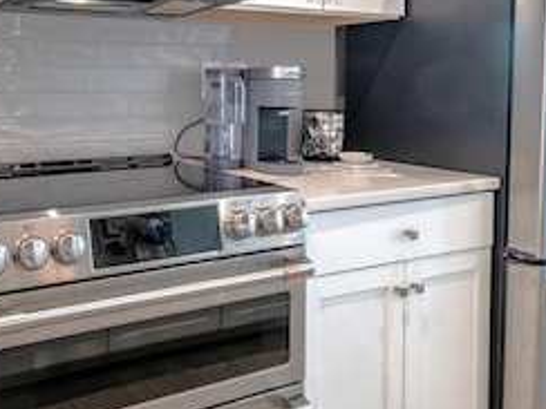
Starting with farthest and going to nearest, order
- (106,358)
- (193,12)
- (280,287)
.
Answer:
(193,12) → (280,287) → (106,358)

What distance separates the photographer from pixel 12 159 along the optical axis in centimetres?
178

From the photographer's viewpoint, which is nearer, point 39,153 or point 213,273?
point 213,273

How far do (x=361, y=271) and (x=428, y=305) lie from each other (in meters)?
0.28

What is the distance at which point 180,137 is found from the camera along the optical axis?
2124 millimetres

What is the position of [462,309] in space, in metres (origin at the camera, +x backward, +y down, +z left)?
(-2.06, 0.28, -0.51)

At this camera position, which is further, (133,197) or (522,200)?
(522,200)

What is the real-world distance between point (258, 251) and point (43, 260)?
20.3 inches

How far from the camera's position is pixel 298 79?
2063 mm

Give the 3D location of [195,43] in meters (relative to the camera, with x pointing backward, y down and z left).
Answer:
(-2.11, -0.54, 0.26)

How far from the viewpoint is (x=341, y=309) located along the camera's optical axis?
1.77 metres

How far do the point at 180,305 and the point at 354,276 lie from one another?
56cm

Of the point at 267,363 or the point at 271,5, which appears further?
the point at 271,5

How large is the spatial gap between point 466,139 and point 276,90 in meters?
0.59

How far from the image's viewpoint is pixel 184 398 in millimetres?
1437

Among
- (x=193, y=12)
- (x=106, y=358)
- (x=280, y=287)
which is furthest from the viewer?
(x=193, y=12)

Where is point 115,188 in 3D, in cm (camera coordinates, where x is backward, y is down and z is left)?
(-152, -4, 38)

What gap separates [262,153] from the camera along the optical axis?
2.08 m

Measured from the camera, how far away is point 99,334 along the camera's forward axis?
128cm

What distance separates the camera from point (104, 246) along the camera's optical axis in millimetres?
1254

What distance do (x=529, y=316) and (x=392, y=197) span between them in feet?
1.87

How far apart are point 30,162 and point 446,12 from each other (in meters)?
1.37

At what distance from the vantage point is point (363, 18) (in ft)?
7.40
